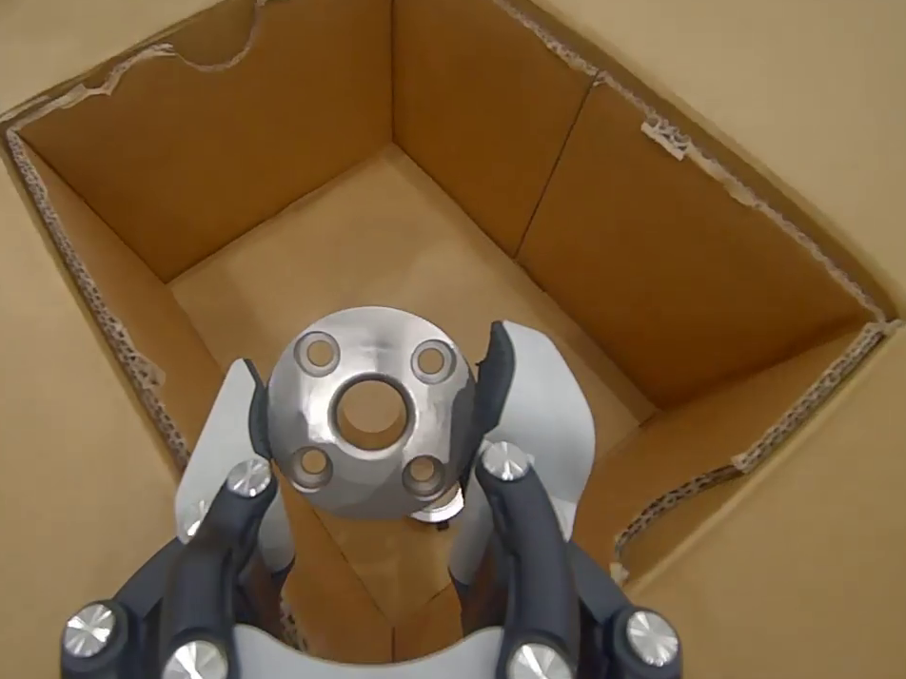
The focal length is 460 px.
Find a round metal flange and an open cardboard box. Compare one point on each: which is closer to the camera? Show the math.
Round metal flange: pixel (324, 442), depth: about 11.3 cm
Open cardboard box: pixel (459, 146), depth: about 30.7 cm
Depths: 11.3 < 30.7
Closer: round metal flange
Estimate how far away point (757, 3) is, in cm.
17.2
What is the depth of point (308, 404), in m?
0.113
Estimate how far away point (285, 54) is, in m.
0.243
